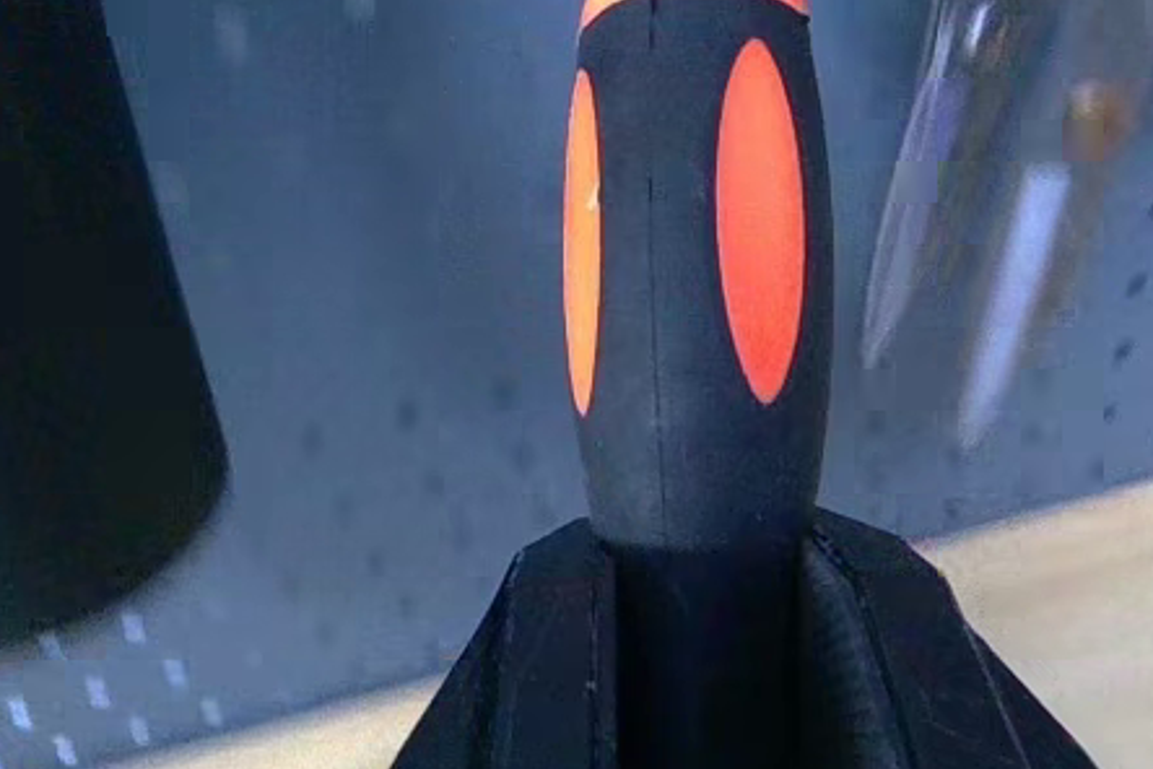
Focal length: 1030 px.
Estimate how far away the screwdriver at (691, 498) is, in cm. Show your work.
Physical size ≈ 1.9 cm
Edge pixels: (590, 498), (811, 498)
Size in the image = 811 − 590 = 221 px
Depth = focal length × physical size / size in the image = 1030 × 1.9 / 221 = 8.9 cm
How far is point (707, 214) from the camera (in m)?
0.083
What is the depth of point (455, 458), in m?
0.297
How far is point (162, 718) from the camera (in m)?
0.336
